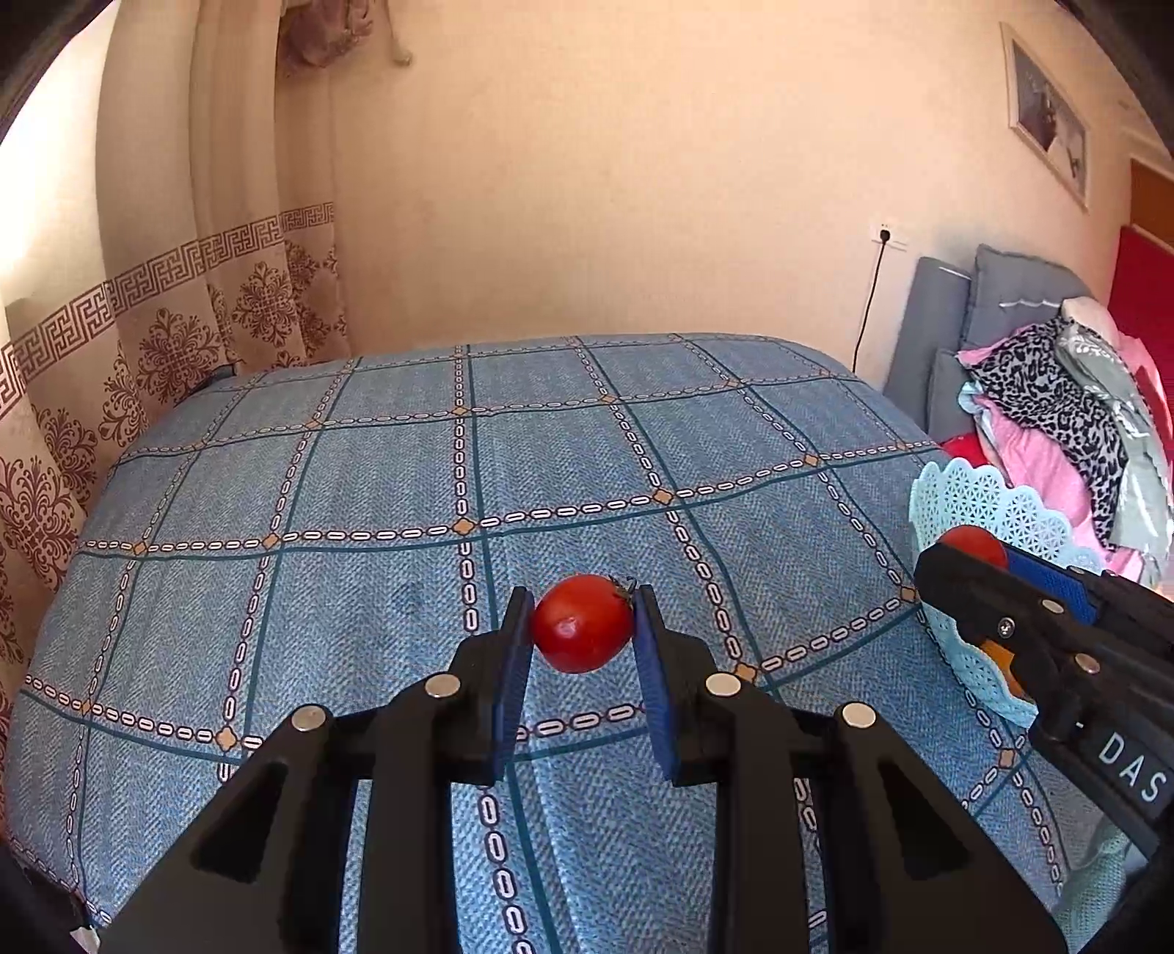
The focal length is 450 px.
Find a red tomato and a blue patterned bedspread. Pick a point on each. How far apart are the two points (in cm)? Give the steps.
Red tomato: at (580, 624), depth ~ 10.7 cm
Blue patterned bedspread: at (307, 534), depth ~ 23.6 cm
Gap in the image plane ~ 16.6 cm
Depth gap = 23.6 - 10.7 = 12.9 cm
Straight-line distance = sqrt(gap in the image plane**2 + depth gap**2) = sqrt(16.6**2 + 12.9**2) = 21.0 cm
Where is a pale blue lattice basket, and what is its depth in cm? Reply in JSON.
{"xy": [960, 494], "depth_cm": 24.0}
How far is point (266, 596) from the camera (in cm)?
20.0
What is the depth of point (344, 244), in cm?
84.3
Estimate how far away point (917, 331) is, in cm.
113.6
